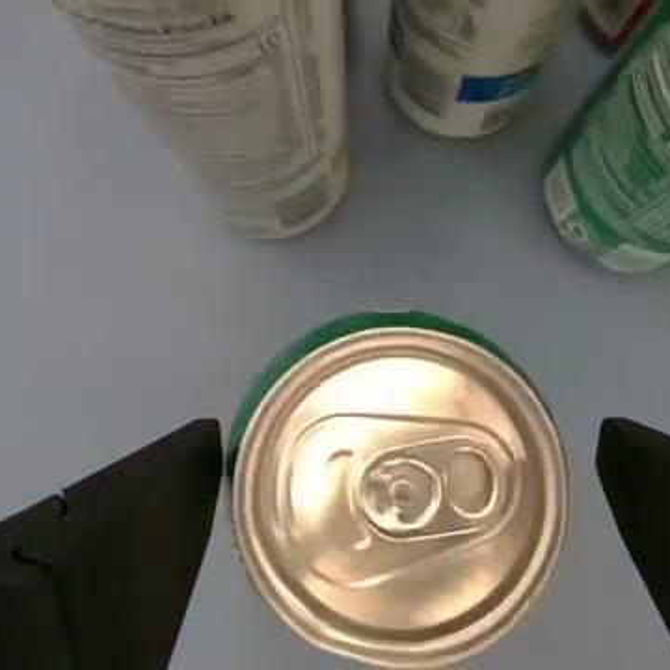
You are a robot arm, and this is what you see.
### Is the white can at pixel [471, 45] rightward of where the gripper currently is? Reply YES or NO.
YES

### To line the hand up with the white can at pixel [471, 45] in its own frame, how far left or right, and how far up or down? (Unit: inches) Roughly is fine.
right 1 / up 3

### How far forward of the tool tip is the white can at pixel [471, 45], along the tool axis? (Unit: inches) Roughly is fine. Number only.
4

